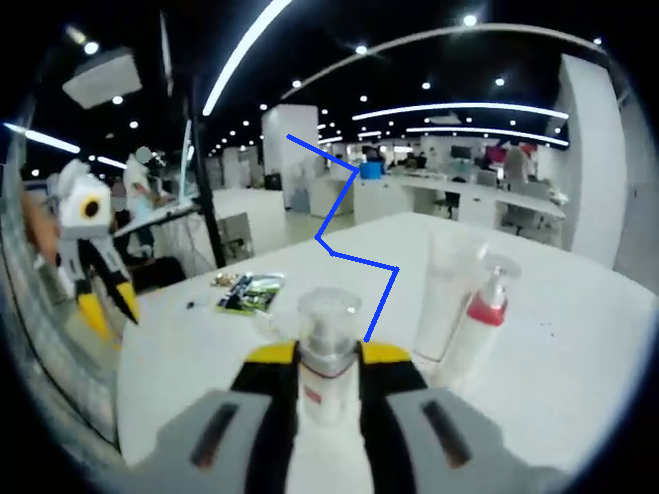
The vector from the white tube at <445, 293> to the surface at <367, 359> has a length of 11 cm.
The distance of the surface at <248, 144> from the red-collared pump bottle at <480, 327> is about 615 cm.
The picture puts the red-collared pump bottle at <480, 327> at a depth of 14 cm.
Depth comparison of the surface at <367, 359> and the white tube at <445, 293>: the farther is the white tube at <445, 293>.
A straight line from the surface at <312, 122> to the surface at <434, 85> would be 279 cm long.
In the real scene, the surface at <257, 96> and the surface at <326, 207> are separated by 287 cm, point to point.
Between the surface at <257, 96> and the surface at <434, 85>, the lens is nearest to the surface at <434, 85>.
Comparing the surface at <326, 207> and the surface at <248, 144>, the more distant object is the surface at <248, 144>.
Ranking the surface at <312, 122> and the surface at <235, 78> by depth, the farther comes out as the surface at <312, 122>.
